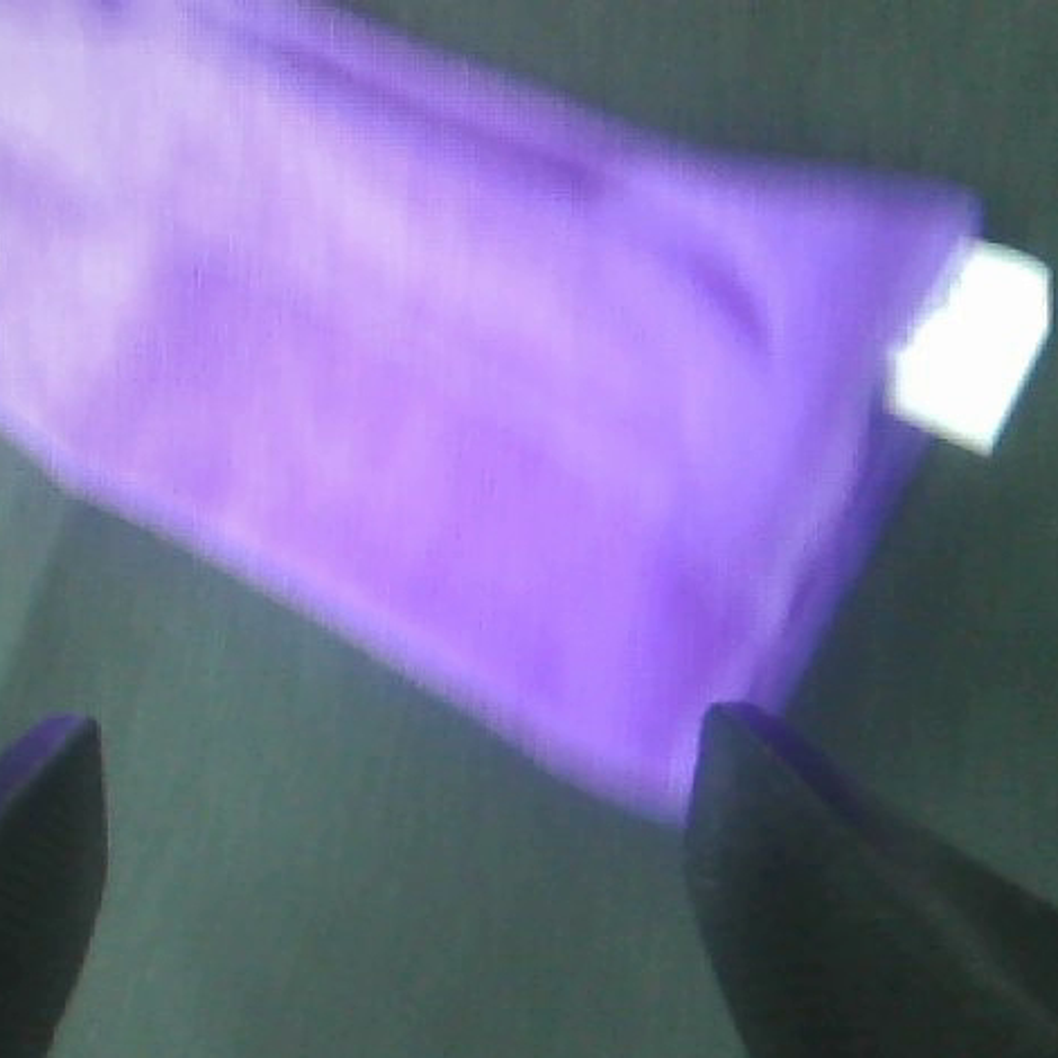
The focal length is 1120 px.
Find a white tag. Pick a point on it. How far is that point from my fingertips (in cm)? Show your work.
Where the fingertips would meet: at (391, 794), depth: about 12.0 cm
White tag: at (962, 365), depth: about 20.5 cm
Ahead = object depth - fingertip depth = 20.5 - 12.0 = 8.5 cm
Right of the fingertips: about 10.3 cm
Down from the fingertips: about -5.6 cm
Straight-line distance = sqrt(ahead^2 + right^2 + down^2) = sqrt(8.5^2 + 10.3^2 + (-5.6)^2) = 14.5 cm
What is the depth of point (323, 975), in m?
0.260
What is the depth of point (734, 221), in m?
0.221
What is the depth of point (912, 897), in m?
0.080
